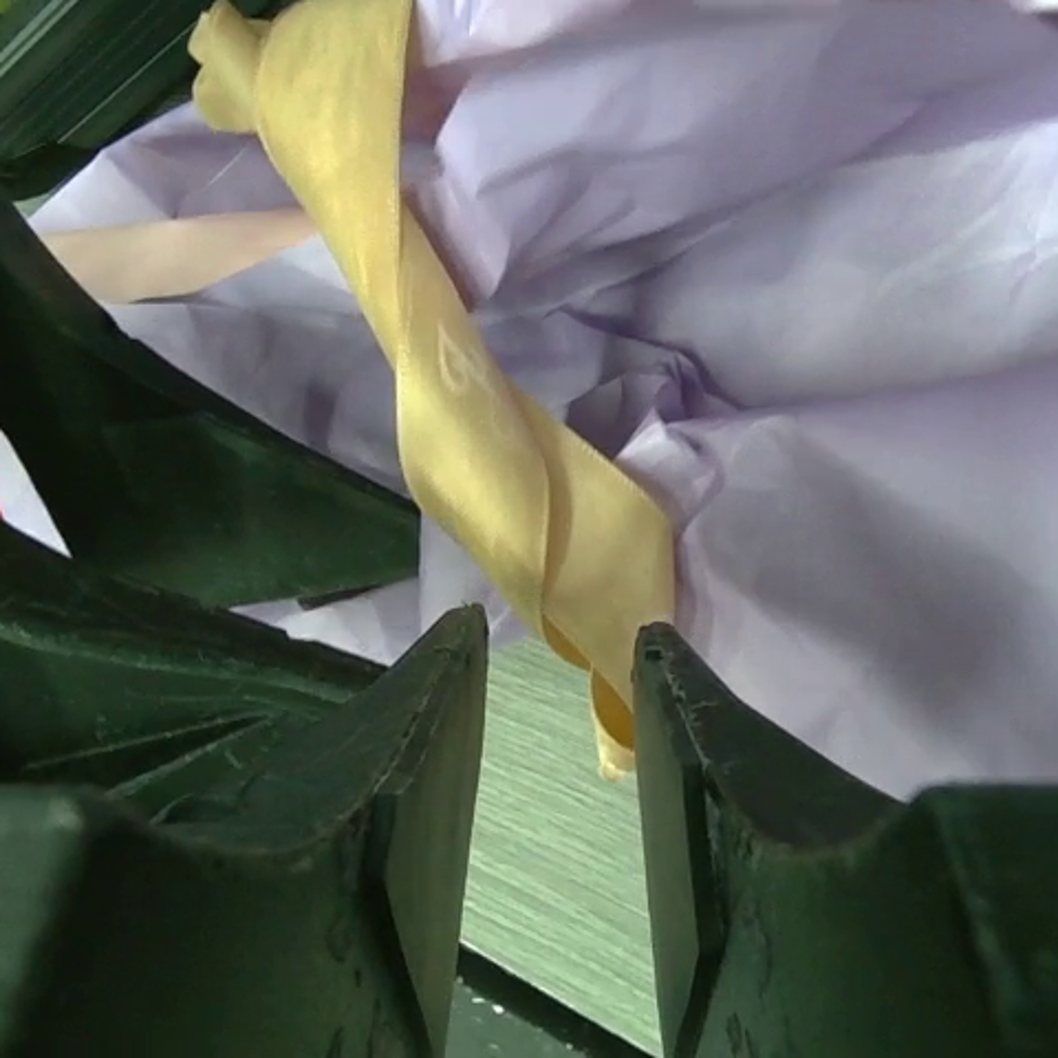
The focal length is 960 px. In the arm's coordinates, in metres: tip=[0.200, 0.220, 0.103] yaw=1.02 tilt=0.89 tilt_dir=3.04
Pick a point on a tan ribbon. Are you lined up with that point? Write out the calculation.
Tan ribbon: at (565, 534)
Where the gripper would land if lowered straight down: (557, 639)
Offset right in the image ≈ 0.002 m
Offset up in the image ≈ 0.016 m
Image right, in the arm's axes = (cos(yaw), sin(yaw)) = (cos(1.02), sin(1.02)) = (0.523, 0.852)
Image up, in the arm's axes = (-sin(yaw), cos(yaw)) = (-0.852, 0.523)
Move = offset right * image right + offset up * image up = 0.002 * (0.523, 0.852) + 0.016 * (-0.852, 0.523) = (-0.013, 0.010) m
Target = tip + move = (0.200, 0.220) + (-0.013, 0.010) = (0.187, 0.230) m
Distance to move = sqrt((-0.013)^2 + 0.010^2) = 0.016 m
Lined up (within 0.02 m)? 0.016 < 0.02, so yes
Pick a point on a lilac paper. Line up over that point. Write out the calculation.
Lilac paper: at (851, 236)
Where the gripper would land if lowered straight down: (557, 639)
Offset right in the image ≈ 0.034 m
Offset up in the image ≈ 0.067 m
Image right, in the arm's axes = (cos(yaw), sin(yaw)) = (cos(1.02), sin(1.02)) = (0.523, 0.852)
Image up, in the arm's axes = (-sin(yaw), cos(yaw)) = (-0.852, 0.523)
Move = offset right * image right + offset up * image up = 0.034 * (0.523, 0.852) + 0.067 * (-0.852, 0.523) = (-0.039, 0.064) m
Target = tip + move = (0.200, 0.220) + (-0.039, 0.064) = (0.161, 0.284) m
Distance to move = sqrt((-0.039)^2 + 0.064^2) = 0.075 m
Already lined up (within 0.02 m)? 0.075 >= 0.02, so no
